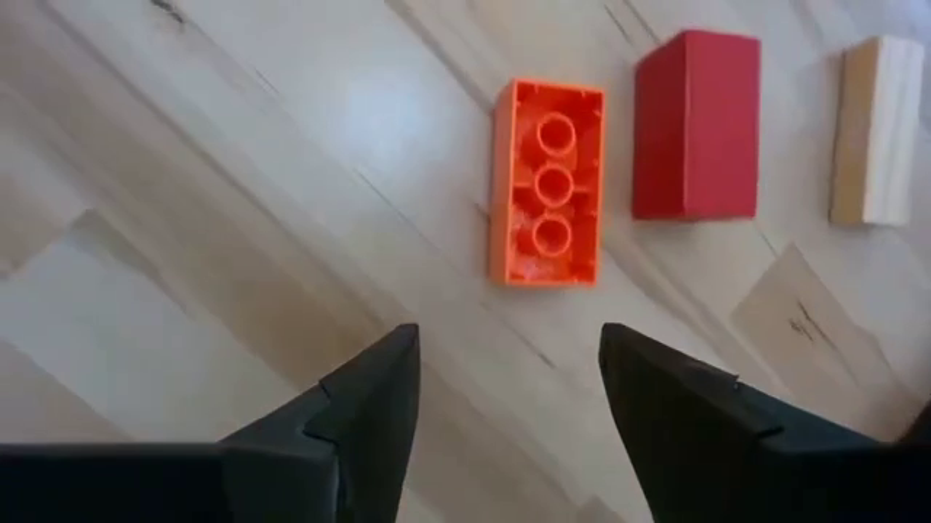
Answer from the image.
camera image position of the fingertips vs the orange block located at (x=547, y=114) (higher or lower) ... lower
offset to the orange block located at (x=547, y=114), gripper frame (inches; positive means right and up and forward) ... [0.5, 1.9, 2.6]
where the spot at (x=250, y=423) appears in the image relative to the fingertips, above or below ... below
